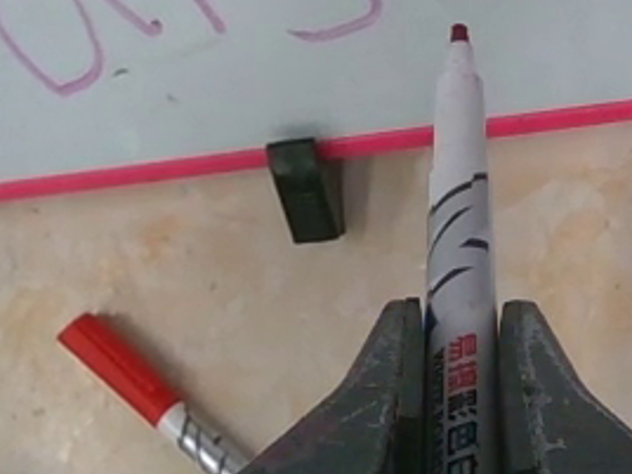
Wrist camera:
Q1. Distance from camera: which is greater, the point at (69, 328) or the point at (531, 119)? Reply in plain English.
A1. The point at (69, 328) is farther.

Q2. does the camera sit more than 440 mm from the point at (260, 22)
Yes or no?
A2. no

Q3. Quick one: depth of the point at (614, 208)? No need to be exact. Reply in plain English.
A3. Maybe 276 mm.

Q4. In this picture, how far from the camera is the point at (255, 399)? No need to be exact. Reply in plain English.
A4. Roughly 303 mm from the viewpoint.

